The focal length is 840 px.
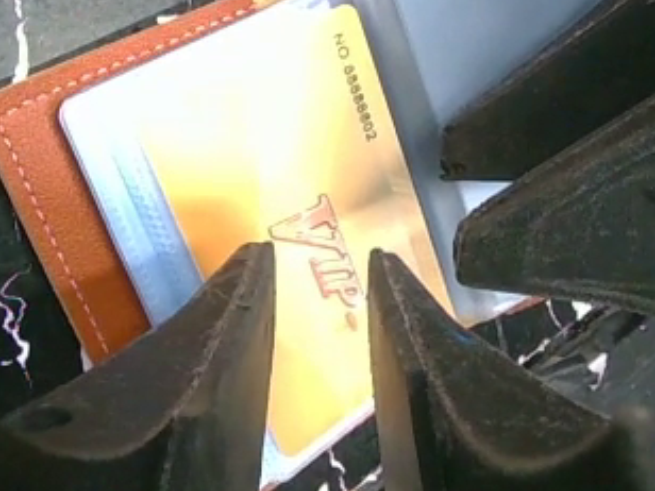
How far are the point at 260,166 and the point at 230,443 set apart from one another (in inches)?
3.00

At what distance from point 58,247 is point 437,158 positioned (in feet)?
0.278

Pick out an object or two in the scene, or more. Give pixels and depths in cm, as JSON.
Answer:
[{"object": "card holder", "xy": [47, 183], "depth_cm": 14.9}]

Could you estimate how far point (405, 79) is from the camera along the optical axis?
180mm

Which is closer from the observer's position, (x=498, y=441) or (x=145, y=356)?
(x=498, y=441)

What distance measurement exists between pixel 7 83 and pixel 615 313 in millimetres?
204

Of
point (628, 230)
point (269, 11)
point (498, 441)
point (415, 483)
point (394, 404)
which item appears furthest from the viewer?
point (269, 11)

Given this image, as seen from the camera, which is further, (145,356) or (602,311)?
(602,311)

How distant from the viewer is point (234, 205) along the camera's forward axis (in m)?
0.166

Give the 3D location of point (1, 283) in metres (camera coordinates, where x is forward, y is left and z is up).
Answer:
(0.154, 0.060, -0.007)

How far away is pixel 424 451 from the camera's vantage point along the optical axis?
0.082m

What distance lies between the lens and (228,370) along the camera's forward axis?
0.098m

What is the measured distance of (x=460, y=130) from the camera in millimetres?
180

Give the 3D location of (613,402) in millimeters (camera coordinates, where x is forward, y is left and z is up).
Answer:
(282, -95, -52)

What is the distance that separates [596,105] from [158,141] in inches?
3.61

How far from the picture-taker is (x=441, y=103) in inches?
7.27

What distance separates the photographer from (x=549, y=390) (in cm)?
8.6

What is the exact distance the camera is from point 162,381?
8.7 cm
